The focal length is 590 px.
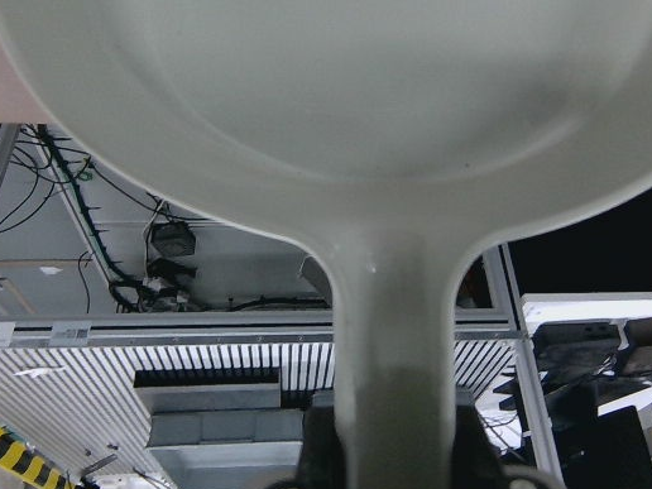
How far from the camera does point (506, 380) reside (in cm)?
142.1

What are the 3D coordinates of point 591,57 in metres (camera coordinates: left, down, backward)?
(-0.089, -0.062, -0.191)

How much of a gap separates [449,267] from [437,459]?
0.045 metres

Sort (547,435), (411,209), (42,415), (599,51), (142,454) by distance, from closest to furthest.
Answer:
(411,209) < (599,51) < (547,435) < (42,415) < (142,454)

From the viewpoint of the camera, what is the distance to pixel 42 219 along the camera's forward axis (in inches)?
78.17

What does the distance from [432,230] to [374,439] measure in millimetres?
54

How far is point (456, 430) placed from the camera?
14.2 cm

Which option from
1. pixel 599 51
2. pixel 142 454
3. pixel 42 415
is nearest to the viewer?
pixel 599 51

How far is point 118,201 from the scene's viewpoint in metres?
1.871

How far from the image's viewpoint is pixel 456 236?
151 mm

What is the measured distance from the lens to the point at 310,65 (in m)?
0.201

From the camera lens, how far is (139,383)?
1.246 m

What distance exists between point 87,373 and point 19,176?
85.4 cm

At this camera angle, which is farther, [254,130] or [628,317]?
[628,317]

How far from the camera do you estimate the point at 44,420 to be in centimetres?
146.4

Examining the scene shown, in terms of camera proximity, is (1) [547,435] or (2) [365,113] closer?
(2) [365,113]

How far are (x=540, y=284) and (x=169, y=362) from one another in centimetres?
80.9

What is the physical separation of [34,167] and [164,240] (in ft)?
1.540

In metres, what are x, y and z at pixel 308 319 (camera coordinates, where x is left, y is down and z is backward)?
(0.034, 0.150, -1.185)

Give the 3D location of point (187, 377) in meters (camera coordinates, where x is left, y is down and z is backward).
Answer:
(0.294, 0.282, -1.270)

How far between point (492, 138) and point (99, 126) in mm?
122

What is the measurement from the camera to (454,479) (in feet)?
0.445

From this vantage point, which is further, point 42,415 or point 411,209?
point 42,415
